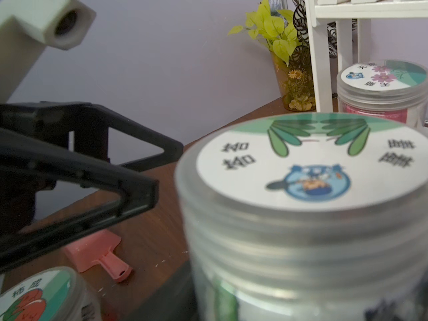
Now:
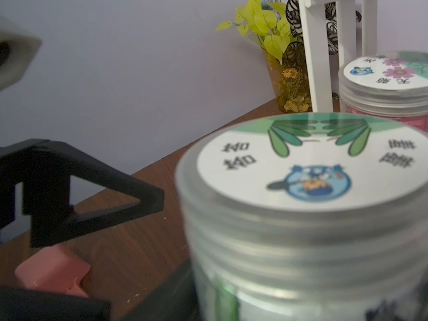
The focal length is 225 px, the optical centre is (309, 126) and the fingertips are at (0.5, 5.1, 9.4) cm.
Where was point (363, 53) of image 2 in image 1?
[358, 60]
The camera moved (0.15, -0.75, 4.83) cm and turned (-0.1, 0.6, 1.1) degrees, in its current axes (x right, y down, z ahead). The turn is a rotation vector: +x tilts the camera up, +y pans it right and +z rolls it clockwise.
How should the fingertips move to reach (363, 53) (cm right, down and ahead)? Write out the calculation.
Match in image 1: (358, 60)
Lens distortion: small
With the camera's turn undone = (358, 60) rotated by (0.1, -0.6, -1.1) degrees = (354, 59)
Disparity in x = 354 - 363 = -9 px, too small to triangulate
Depth ~ 22.5 cm
Right of the camera ~ 5.4 cm
Down from the camera ~ -6.8 cm
From the fingertips = (right, down, depth) - fingertips = (5.4, -6.8, 22.5) - (0.5, 5.1, 9.4) = (4.9, -11.9, 13.1) cm
Would closing now pinch that exact spot? no
